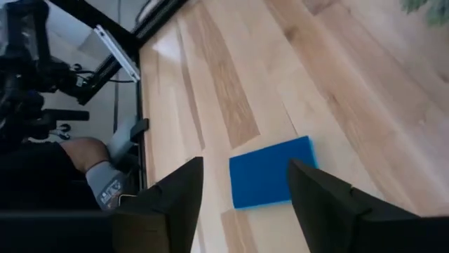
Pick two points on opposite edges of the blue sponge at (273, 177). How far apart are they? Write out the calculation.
True size: about 6.3 cm
Edge pixels: (265, 147), (280, 201)
Size in pixels = sqrt((280 - 265)^2 + (201 - 147)^2) = 56 px
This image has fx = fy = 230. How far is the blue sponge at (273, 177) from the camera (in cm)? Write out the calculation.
Distance = focal length * true size / size in pixels = 230 * 6.3 / 56 = 25.9 cm
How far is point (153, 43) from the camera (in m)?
0.579
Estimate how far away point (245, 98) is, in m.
0.337
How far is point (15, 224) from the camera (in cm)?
3.5
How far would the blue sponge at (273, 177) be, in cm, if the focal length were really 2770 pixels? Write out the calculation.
Distance = focal length * true size / size in pixels = 2770 * 6.3 / 56 = 311.6 cm
